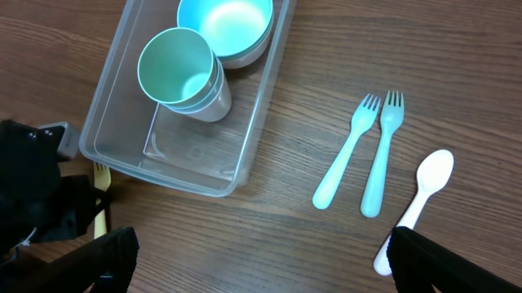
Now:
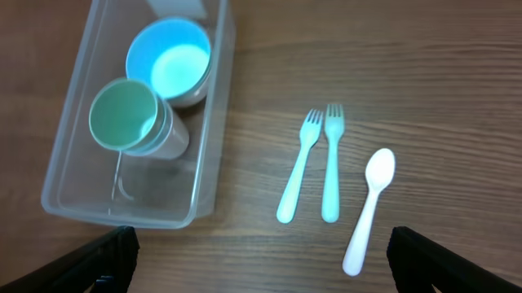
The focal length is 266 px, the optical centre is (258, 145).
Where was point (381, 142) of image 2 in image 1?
[440, 142]
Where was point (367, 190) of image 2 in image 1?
[415, 190]
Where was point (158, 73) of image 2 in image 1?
[210, 27]
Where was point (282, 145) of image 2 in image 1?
[330, 127]
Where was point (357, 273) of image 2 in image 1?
[388, 273]
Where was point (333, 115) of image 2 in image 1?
[393, 104]
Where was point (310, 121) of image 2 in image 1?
[366, 106]
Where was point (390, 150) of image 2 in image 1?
[450, 154]
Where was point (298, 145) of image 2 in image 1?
[347, 130]
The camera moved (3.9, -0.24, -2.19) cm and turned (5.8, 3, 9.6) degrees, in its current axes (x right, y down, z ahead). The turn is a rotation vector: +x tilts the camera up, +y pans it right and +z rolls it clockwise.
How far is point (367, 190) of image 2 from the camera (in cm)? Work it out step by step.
Match in image 1: (415, 190)
Lens distortion: small
Corrected for the turn = (415, 190) rotated by (-5.8, -3, -9.6) degrees = (407, 191)
Disparity in x = 407 - 367 = 40 px
Pixels from centre = 407 - 258 = 149 px
Depth = (focal length * move right - pixels from centre * move ahead) / disparity = (266 * 3.9 - 149 * (-2.19)) / 40 = (1037.4 - (-326.31)) / 40 = 1363.71 / 40 = 34.1 cm
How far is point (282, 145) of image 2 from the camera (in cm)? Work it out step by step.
Match in image 1: (330, 127)
Lens distortion: small
Corrected for the turn = (330, 127) rotated by (-5.8, -3, -9.6) degrees = (313, 143)
Disparity in x = 313 - 282 = 31 px
Pixels from centre = 313 - 258 = 55 px
Depth = (focal length * move right - pixels from centre * move ahead) / disparity = (266 * 3.9 - 55 * (-2.19)) / 31 = (1037.4 - (-120.45)) / 31 = 1157.85 / 31 = 37.3 cm
